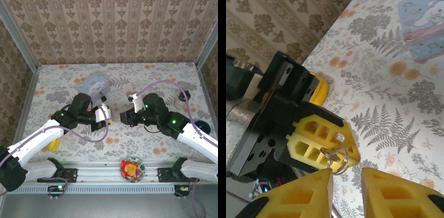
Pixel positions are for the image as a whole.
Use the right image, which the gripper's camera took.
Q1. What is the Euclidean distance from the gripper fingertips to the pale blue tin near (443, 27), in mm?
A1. ~330 millimetres

